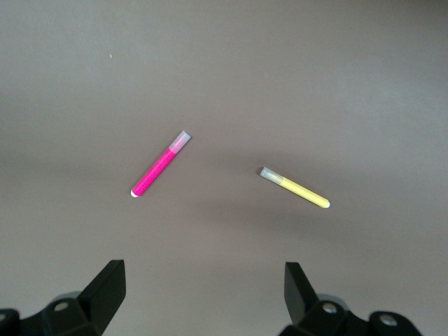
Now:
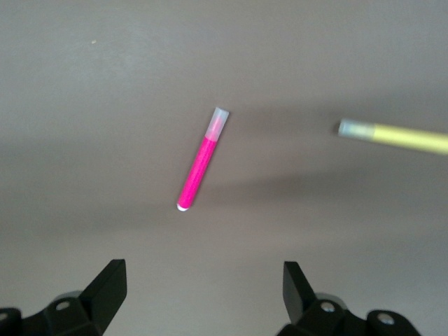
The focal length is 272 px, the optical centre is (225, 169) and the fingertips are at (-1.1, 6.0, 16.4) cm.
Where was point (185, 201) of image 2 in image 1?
[138, 190]
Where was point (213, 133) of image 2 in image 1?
[175, 147]
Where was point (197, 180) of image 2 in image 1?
[151, 178]
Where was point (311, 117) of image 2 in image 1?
[245, 158]
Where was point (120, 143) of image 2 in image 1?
[103, 130]
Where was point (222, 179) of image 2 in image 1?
[170, 182]
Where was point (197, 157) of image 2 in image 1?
[157, 160]
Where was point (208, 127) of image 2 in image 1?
[173, 142]
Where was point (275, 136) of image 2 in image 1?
[217, 164]
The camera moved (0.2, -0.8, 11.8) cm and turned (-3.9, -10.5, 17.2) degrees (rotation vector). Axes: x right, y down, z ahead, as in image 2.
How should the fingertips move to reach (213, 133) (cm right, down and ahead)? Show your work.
In image 1: (175, 147)
Lens distortion: small
With the camera's turn undone = (175, 147) rotated by (3.9, 10.5, -17.2) degrees = (218, 137)
Parallax in x = 218 − 213 = 5 px, too small to triangulate
Estimated depth ≈ 30.2 cm
Right of the camera = (x − centre x) × depth / focal length = (213 − 225) × 30.2 / 272 = -1.3 cm
Down from the camera = (y − centre y) × depth / focal length = (133 − 169) × 30.2 / 272 = -4.0 cm
From the fingertips = (right, down, depth) − fingertips = (-1.3, -4.0, 30.2) − (-1.1, 6.0, 16.4) = (-0.2, -10.0, 13.8) cm
Would the fingertips close on that exact spot? no
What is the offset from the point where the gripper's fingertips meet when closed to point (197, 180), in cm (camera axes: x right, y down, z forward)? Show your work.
In image 1: (151, 178)
Lens distortion: small
With the camera's turn undone = (151, 178) rotated by (3.9, 10.5, -17.2) degrees = (205, 173)
Parallax in x = 205 − 197 = 8 px, too small to triangulate
Estimated depth ≈ 32.0 cm
Right of the camera = (x − centre x) × depth / focal length = (197 − 225) × 32.0 / 272 = -3.3 cm
Down from the camera = (y − centre y) × depth / focal length = (180 − 169) × 32.0 / 272 = 1.3 cm
From the fingertips = (right, down, depth) − fingertips = (-3.3, 1.3, 32.0) − (-1.1, 6.0, 16.4) = (-2.2, -4.7, 15.6) cm
Would the fingertips close on that exact spot? no
